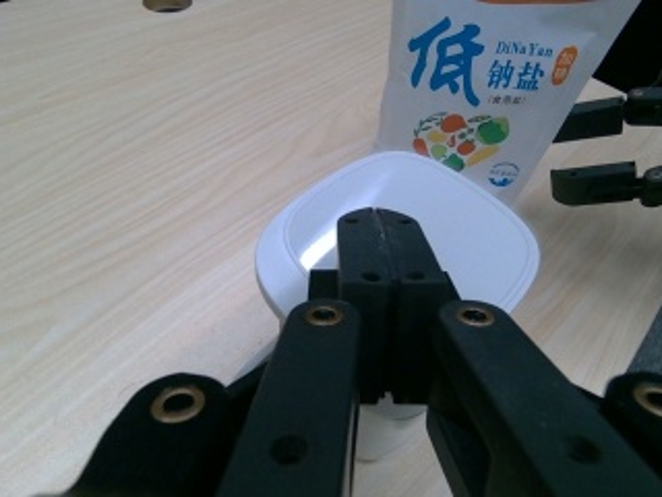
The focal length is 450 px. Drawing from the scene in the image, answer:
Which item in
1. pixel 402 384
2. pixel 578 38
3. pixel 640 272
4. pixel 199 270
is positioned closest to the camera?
pixel 402 384

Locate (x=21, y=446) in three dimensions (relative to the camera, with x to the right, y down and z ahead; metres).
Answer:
(-0.138, 0.088, 0.202)

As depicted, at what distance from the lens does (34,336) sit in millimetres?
234

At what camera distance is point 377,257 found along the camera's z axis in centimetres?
9.4

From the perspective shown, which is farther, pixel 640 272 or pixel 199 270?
pixel 640 272

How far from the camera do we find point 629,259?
11.88 inches

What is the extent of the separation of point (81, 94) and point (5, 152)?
7.8 cm

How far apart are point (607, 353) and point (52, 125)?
405 millimetres

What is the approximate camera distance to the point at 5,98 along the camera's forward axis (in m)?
0.350

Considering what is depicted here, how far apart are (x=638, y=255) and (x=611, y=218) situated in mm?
35

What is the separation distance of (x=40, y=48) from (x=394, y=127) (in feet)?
1.105

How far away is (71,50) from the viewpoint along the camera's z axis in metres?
0.397

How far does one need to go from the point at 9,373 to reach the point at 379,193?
0.661 feet

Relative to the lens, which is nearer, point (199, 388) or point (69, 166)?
point (199, 388)

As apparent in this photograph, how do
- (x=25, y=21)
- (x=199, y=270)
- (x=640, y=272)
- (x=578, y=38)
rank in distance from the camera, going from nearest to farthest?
(x=578, y=38), (x=199, y=270), (x=640, y=272), (x=25, y=21)

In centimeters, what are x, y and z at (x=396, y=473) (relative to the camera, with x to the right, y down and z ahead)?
(3.0, 10.5, 20.7)

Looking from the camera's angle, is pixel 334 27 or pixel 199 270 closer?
pixel 199 270

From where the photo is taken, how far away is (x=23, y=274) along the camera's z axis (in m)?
0.256

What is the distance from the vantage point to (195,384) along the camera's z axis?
0.064 metres

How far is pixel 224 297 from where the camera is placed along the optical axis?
258 millimetres

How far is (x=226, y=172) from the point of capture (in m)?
0.320

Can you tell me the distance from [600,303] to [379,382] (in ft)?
0.814

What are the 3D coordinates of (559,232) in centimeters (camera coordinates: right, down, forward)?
(16.1, -1.1, 31.1)
